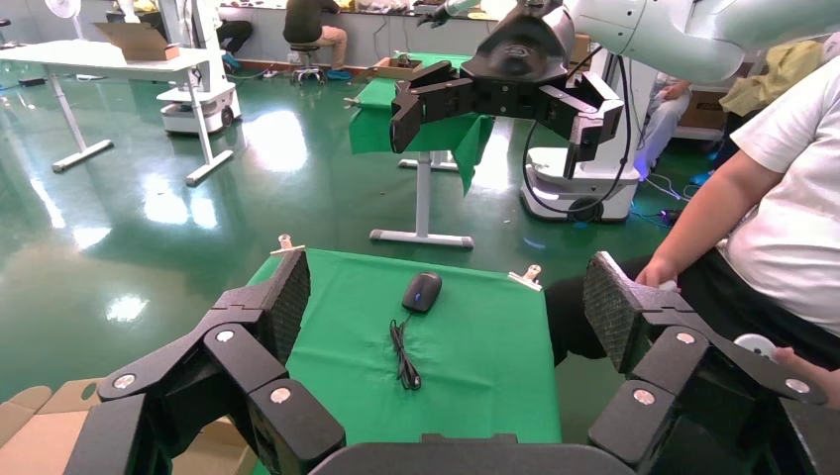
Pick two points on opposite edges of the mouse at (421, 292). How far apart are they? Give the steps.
Physical size: about 9.1 cm
Opposite edges: (414, 313), (430, 272)
Apparent size = sqrt((430 - 414)^2 + (313 - 272)^2) = 44 px
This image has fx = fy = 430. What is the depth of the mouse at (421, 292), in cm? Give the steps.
Distance from the camera = focal length * physical size / apparent size = 430 * 9.1 / 44 = 88.9 cm
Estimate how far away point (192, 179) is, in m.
2.441
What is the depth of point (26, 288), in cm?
164.5
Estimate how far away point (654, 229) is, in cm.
222.8
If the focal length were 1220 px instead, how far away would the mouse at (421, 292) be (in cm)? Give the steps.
Distance from the camera = focal length * physical size / apparent size = 1220 * 9.1 / 44 = 252.3 cm
